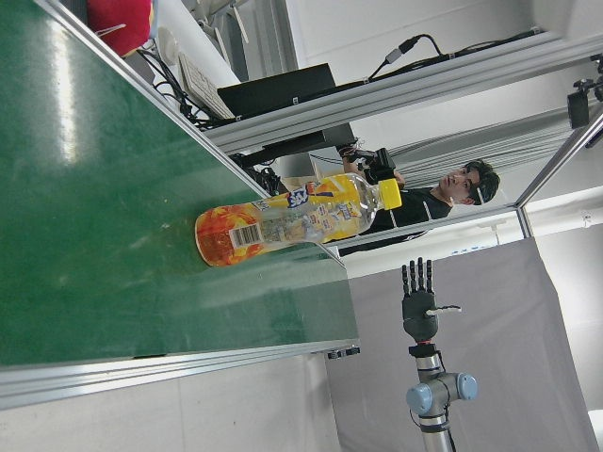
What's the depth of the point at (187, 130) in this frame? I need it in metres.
0.508 metres from the camera.
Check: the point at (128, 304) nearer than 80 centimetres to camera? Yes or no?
Yes.
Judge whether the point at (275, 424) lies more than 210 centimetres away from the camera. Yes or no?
No.
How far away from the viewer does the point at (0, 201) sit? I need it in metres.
Around 0.236 metres.
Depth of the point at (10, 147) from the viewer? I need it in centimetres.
Its depth is about 25.1 centimetres.
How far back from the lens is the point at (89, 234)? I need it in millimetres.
The depth is 299 millimetres.
